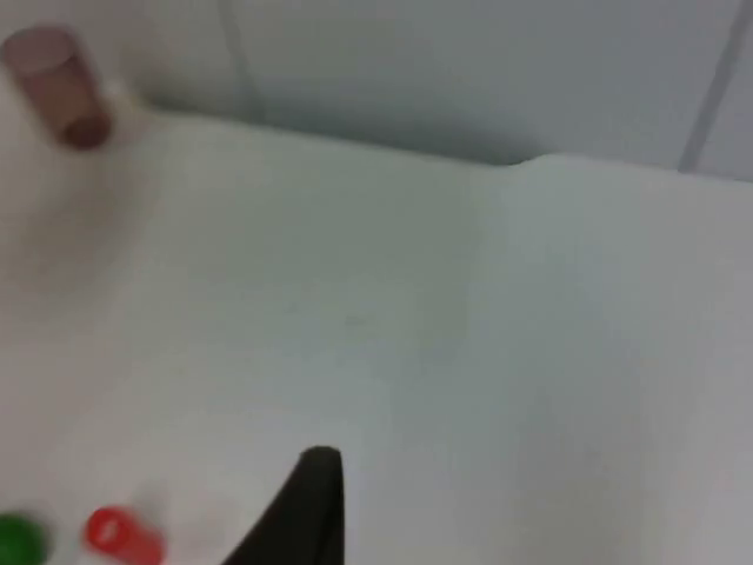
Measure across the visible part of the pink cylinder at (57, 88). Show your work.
Physical span ≈ 5.9 cm
Opposite edges: (31, 104), (90, 70)
Apparent span = √((90 - 31)² + (104 - 70)²) = 68 px
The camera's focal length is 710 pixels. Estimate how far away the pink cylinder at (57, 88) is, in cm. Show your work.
Distance = focal length · physical span / apparent span = 710 · 5.9 / 68 = 61.6 cm
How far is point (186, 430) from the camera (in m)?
0.51
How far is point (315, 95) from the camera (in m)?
0.68
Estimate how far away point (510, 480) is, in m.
0.47
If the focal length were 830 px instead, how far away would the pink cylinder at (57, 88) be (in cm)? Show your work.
Distance = focal length · physical span / apparent span = 830 · 5.9 / 68 = 72.0 cm
